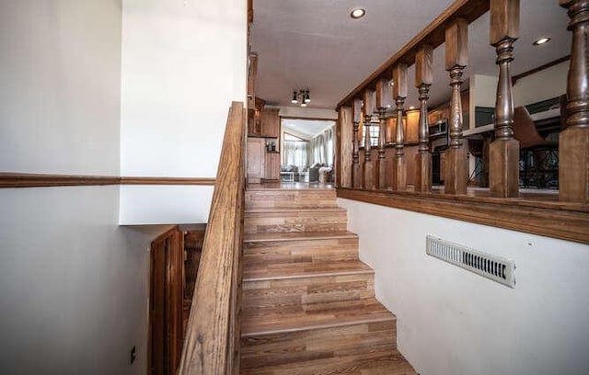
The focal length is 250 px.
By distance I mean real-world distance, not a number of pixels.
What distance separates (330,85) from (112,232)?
4.79m

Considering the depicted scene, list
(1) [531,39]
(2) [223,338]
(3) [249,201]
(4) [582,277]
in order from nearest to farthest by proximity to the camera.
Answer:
(2) [223,338], (4) [582,277], (3) [249,201], (1) [531,39]

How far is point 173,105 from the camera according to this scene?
6.53ft

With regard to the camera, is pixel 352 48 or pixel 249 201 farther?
pixel 352 48

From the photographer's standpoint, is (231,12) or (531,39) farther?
(531,39)

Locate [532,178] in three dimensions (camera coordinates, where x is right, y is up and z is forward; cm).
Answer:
(272, 10, 289)

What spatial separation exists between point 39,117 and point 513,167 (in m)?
1.88

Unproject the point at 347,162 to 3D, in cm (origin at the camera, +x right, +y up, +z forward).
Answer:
(48, 23, 228)

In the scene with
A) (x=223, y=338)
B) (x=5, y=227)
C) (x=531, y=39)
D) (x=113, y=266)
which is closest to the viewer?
(x=223, y=338)

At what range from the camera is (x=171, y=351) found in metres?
3.54

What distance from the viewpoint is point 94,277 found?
5.03 feet

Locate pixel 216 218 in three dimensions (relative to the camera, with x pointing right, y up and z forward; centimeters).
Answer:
(-23, -9, 76)

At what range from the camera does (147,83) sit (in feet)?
6.35

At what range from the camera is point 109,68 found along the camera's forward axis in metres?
1.71

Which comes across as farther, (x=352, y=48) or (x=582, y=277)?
(x=352, y=48)

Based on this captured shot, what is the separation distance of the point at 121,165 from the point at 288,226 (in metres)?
1.38

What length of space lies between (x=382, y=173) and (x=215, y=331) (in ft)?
4.82

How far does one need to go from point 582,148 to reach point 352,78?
15.8 feet

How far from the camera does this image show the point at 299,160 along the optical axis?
15.3 meters

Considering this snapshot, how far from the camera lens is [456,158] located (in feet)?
3.64

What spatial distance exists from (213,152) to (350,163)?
1.18 meters

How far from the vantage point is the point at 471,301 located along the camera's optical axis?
0.98 metres

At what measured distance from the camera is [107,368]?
1720mm
